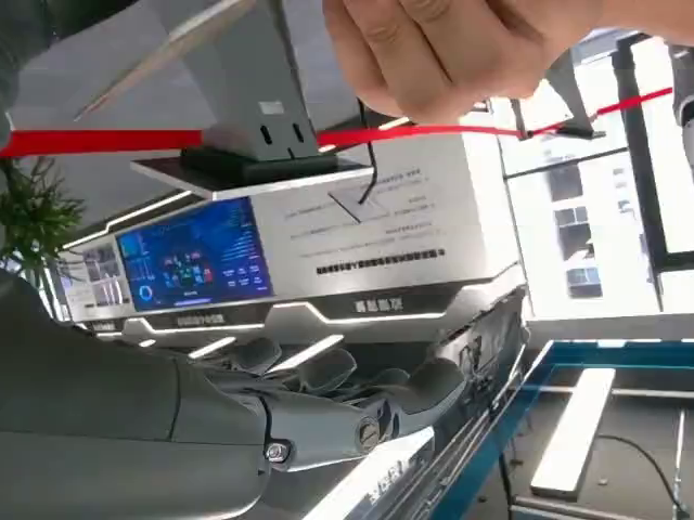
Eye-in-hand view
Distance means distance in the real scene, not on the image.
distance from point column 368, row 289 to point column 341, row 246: 56 cm
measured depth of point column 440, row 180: 471 cm
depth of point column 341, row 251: 519 cm
